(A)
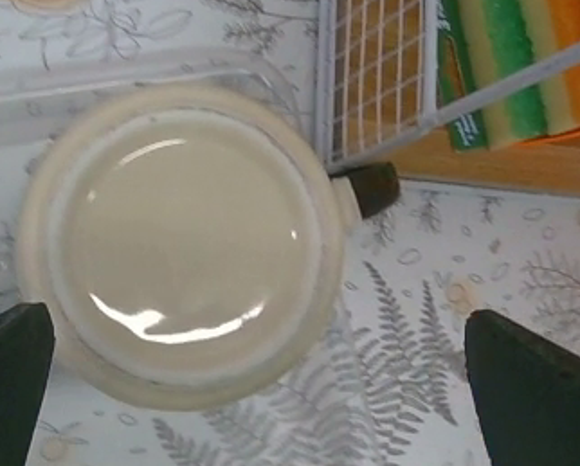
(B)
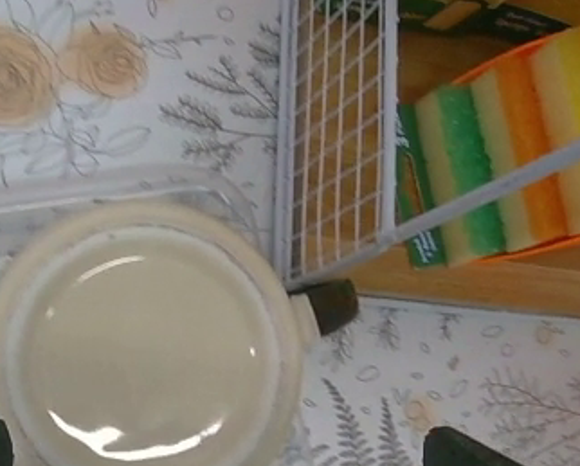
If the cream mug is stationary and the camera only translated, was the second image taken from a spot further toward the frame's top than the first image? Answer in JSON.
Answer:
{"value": "yes"}
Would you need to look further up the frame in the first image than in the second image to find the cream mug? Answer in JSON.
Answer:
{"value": "yes"}
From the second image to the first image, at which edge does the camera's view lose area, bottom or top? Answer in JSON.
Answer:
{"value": "top"}
